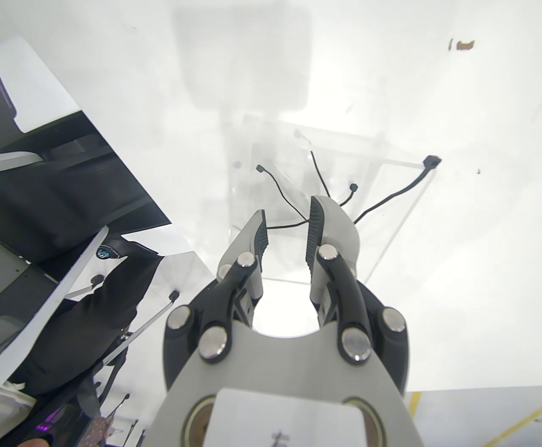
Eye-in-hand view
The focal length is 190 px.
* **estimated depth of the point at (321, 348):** 2.2 in
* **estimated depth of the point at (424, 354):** 10.6 in
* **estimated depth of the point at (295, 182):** 5.3 in
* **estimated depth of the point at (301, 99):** 4.2 in
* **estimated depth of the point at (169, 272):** 48.4 in
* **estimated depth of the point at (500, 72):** 3.9 in
